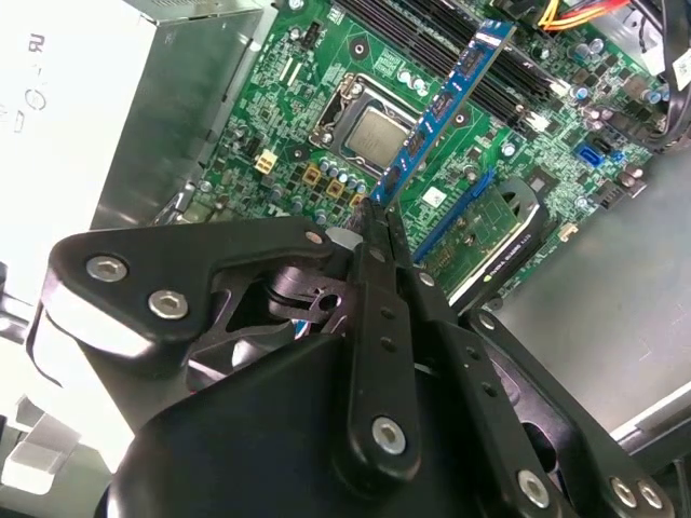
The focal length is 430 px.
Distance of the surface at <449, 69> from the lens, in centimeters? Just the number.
25.0
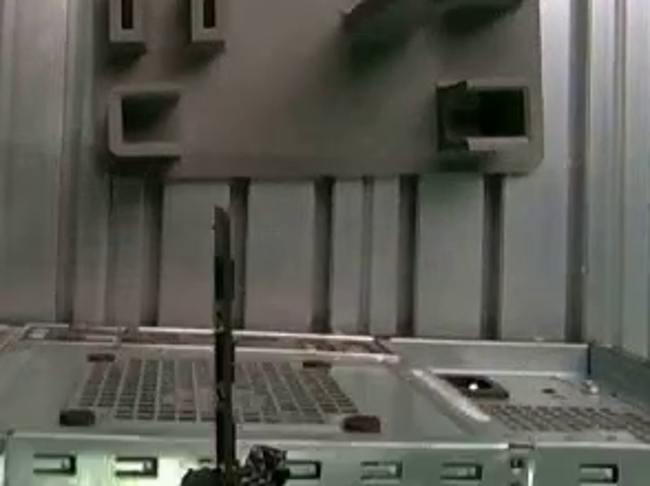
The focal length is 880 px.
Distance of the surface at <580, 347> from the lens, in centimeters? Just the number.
43.1
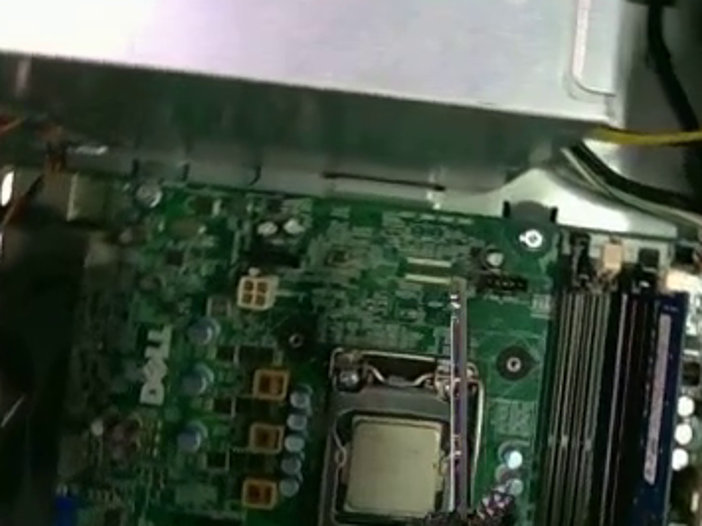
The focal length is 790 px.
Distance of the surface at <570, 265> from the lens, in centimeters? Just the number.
26.5
